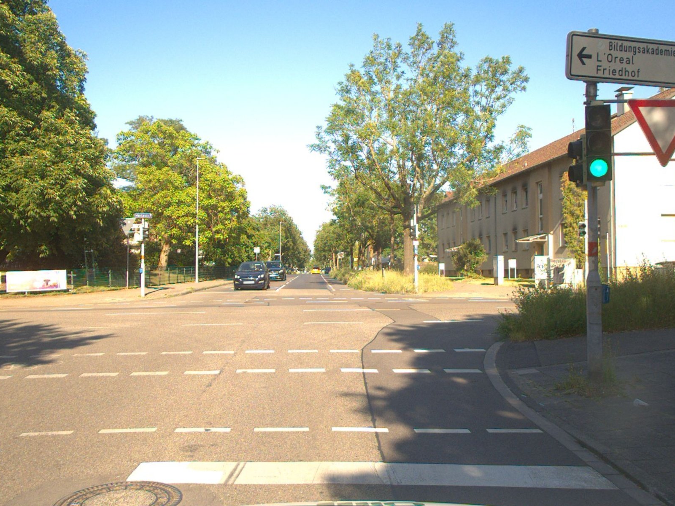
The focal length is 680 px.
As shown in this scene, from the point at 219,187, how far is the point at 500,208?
69.8 ft

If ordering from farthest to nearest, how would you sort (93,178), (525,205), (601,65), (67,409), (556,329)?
(525,205) > (93,178) > (556,329) > (601,65) > (67,409)

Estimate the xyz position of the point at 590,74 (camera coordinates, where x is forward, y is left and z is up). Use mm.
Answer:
(7413, -2755, 1851)

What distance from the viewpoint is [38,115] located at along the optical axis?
31016 mm

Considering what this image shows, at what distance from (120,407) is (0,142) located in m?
24.6

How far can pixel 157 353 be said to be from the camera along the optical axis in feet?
37.0

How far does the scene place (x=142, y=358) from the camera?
35.0 ft

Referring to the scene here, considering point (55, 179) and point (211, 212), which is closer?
point (55, 179)

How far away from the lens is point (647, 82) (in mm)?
7804

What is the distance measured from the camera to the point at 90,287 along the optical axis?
104 ft

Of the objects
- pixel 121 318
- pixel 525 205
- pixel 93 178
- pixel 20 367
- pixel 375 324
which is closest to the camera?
pixel 20 367

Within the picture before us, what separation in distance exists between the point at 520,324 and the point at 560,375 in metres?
3.64

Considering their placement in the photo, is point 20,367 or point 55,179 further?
point 55,179

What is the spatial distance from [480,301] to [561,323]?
1158cm

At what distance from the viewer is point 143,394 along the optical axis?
25.5ft

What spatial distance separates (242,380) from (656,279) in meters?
8.94

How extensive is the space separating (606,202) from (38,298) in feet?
92.4

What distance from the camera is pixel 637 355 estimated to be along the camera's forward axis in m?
9.42

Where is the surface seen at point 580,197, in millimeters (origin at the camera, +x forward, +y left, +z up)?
(31519, -11233, 2430)

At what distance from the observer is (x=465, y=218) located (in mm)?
60667

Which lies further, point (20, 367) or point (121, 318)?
point (121, 318)

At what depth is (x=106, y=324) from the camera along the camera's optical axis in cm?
1702

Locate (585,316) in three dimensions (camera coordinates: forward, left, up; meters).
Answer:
(11.84, -4.30, -1.05)
